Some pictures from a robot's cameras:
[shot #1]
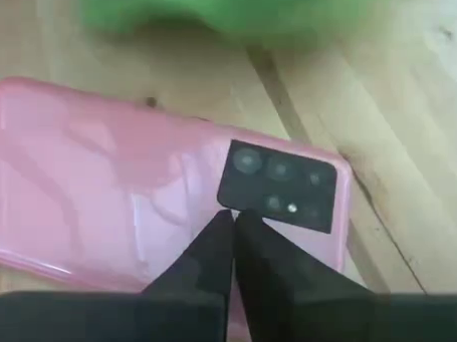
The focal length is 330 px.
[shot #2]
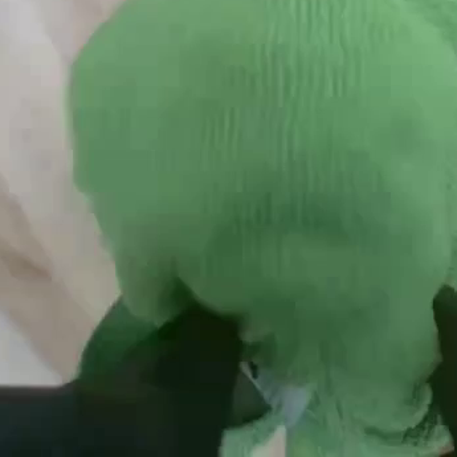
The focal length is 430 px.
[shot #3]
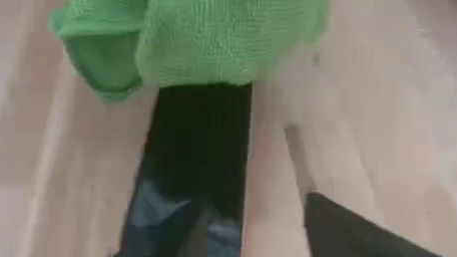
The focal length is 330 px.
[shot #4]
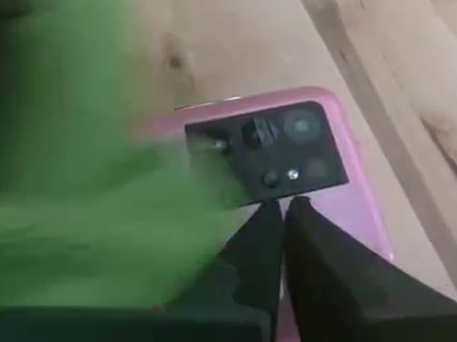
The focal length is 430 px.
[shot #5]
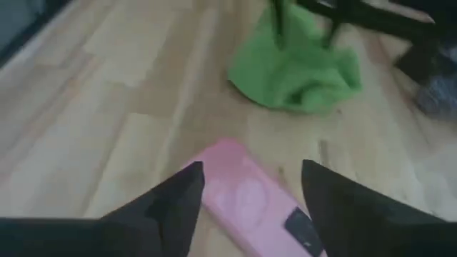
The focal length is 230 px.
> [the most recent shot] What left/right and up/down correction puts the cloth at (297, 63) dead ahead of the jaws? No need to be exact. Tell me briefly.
7 cm right and 3 cm up, roughly.
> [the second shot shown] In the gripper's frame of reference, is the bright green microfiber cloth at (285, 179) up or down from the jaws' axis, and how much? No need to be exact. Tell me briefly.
3 cm up.
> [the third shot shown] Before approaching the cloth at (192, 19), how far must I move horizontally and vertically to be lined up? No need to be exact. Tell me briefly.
2 cm left and 6 cm up.
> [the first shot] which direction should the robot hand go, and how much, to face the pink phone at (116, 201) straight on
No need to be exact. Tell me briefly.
4 cm left and 1 cm up, then it's aligned.
